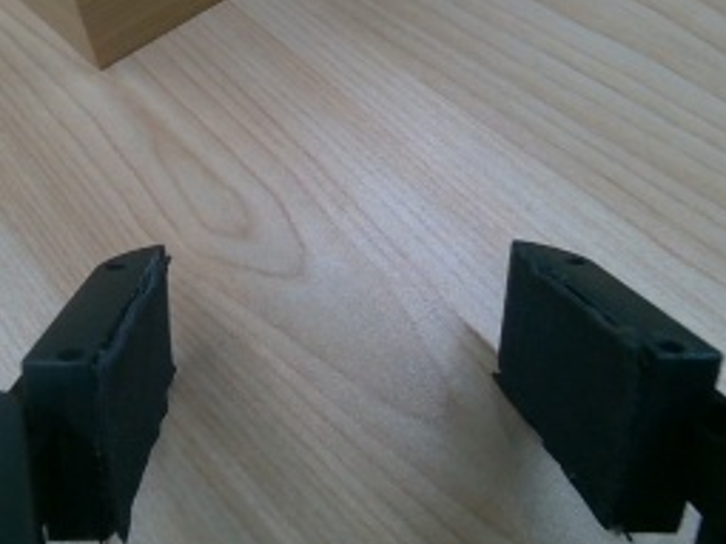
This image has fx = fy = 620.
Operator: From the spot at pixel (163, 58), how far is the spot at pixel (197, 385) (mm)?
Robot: Roughly 81mm.
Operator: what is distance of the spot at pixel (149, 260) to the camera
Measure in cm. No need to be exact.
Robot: About 8cm from the camera.
